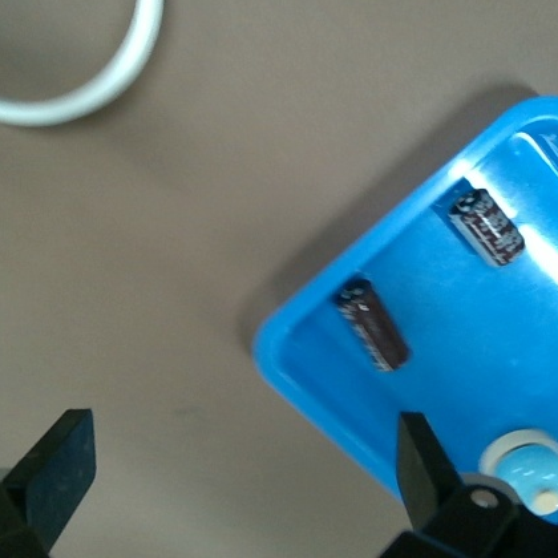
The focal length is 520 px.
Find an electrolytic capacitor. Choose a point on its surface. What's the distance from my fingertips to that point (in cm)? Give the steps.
Where the fingertips would meet: at (245, 439), depth: about 16.4 cm
Electrolytic capacitor: at (358, 299), depth: about 33.7 cm
Forward = object depth - fingertip depth = 33.7 - 16.4 = 17.3 cm
Right of the fingertips: about 6.3 cm
Down from the fingertips: about -2.6 cm
Total distance = sqrt(forward^2 + right^2 + down^2) = sqrt(17.3^2 + 6.3^2 + (-2.6)^2) = 18.6 cm
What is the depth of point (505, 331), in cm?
38.0
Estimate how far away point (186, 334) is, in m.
0.377
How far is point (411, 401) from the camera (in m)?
0.397
